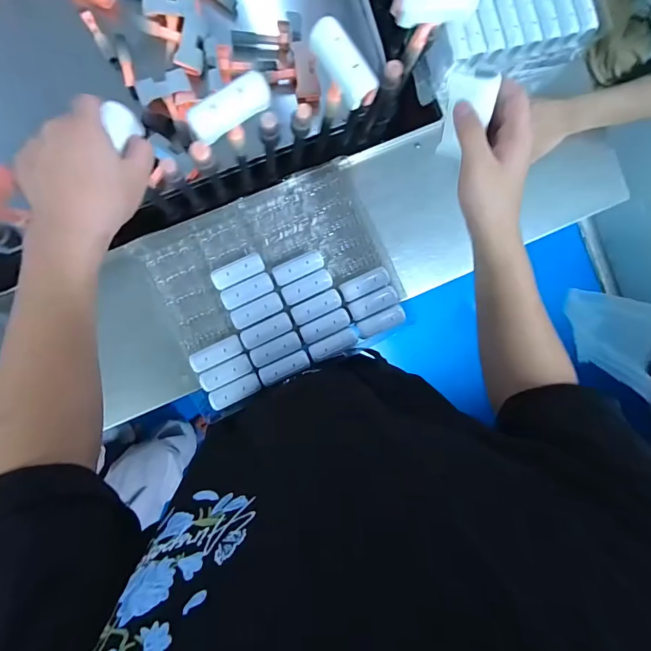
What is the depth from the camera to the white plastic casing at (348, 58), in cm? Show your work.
Edge pixels: (315, 24), (365, 98)
Real span across the view ~ 8.4 cm
Span in pixels = sqrt((365 - 315)**2 + (98 - 24)**2) = 89 px
Focal length ~ 400 px
Distance = focal length * real span / span in pixels = 400 * 8.4 / 89 = 37.8 cm
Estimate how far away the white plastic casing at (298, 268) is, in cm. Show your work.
Edge pixels: (274, 279), (322, 256)
Real span across the view ~ 8.0 cm
Span in pixels = sqrt((322 - 274)**2 + (279 - 256)**2) = 53 px
Distance = focal length * real span / span in pixels = 400 * 8.0 / 53 = 60.4 cm
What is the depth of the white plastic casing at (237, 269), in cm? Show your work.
Edge pixels: (212, 283), (262, 260)
Real span across the view ~ 7.9 cm
Span in pixels = sqrt((262 - 212)**2 + (283 - 260)**2) = 55 px
Distance = focal length * real span / span in pixels = 400 * 7.9 / 55 = 57.5 cm
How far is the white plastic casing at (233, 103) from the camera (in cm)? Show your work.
Edge pixels: (192, 133), (268, 83)
Real span across the view ~ 8.3 cm
Span in pixels = sqrt((268 - 192)**2 + (133 - 83)**2) = 91 px
Distance = focal length * real span / span in pixels = 400 * 8.3 / 91 = 36.5 cm
